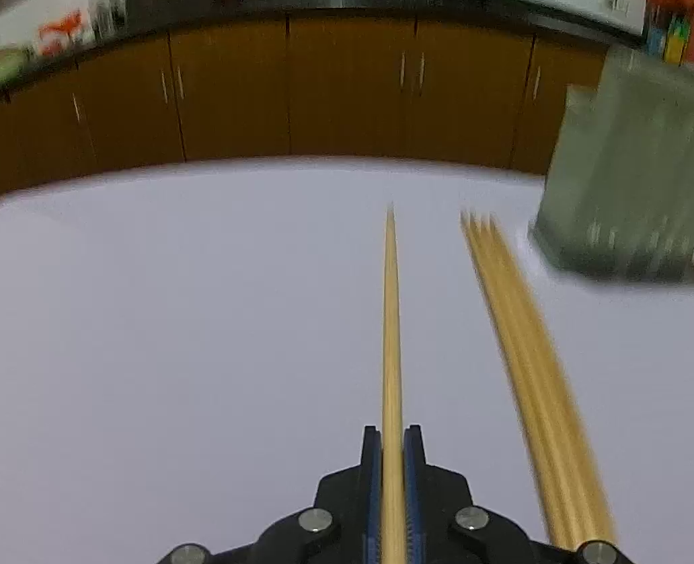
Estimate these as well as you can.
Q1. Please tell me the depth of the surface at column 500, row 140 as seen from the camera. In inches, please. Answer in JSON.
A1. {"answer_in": 52.8}

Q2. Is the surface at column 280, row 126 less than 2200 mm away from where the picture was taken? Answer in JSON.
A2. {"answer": true}

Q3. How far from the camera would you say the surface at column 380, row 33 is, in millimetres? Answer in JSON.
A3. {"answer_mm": 1124}

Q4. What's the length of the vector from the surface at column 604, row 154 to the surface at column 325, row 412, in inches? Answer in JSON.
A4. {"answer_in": 8.2}

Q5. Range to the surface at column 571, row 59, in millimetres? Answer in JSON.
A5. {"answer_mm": 1120}

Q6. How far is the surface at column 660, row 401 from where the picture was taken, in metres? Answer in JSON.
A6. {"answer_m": 0.168}

